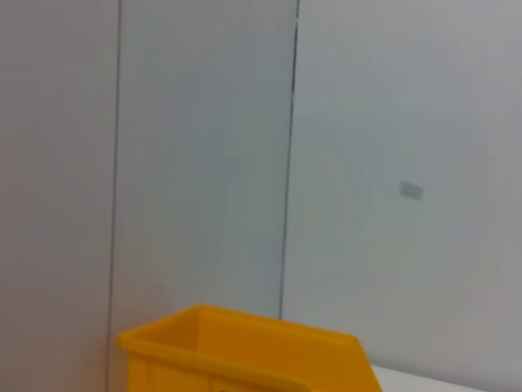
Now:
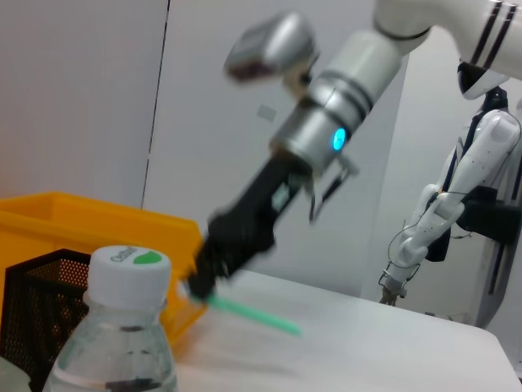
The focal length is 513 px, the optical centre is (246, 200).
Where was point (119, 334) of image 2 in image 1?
out of view
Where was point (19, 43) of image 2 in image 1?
[159, 159]
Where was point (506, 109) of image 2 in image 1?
out of view
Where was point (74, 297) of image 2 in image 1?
out of view
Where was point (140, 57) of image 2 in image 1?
[270, 148]
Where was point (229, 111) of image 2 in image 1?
[367, 193]
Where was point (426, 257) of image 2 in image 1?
out of view
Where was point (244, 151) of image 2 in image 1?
[389, 235]
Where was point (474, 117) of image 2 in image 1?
out of view
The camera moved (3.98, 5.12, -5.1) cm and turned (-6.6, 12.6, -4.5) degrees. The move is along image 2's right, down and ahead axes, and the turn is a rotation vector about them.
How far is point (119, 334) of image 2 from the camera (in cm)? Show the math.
Match in image 1: out of view, so can't triangulate
Depth ≈ 19.6 cm
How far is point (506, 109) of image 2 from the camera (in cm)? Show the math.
Match in image 1: out of view, so can't triangulate
Depth ≈ 175.3 cm
